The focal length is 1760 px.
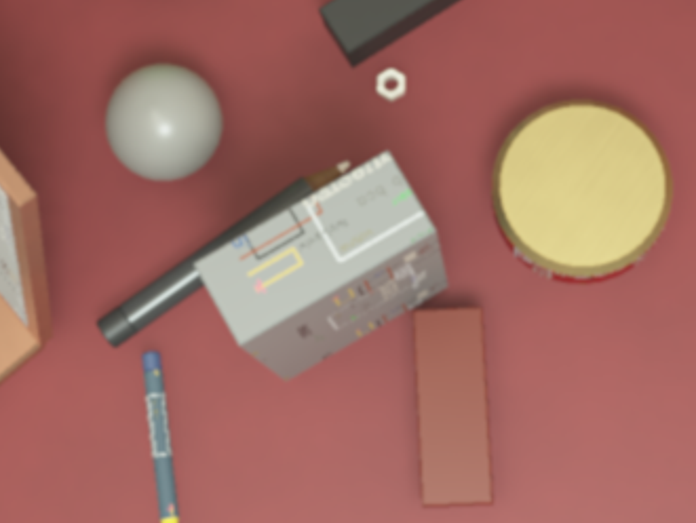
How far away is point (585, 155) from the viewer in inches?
32.60

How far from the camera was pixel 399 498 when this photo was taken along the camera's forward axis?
33.27 inches

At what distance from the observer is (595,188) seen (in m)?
0.82

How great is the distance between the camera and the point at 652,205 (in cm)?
82.1
